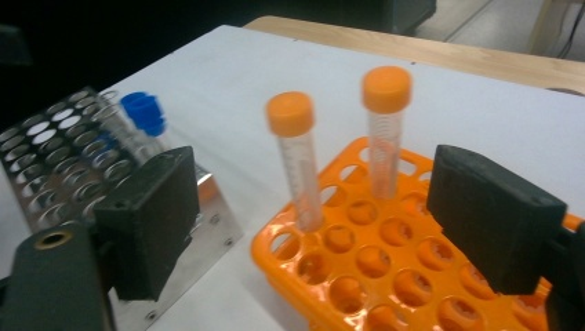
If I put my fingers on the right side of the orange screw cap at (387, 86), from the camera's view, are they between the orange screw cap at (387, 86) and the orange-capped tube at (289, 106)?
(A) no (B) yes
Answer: A
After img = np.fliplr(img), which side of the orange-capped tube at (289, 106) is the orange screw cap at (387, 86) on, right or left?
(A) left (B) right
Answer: A
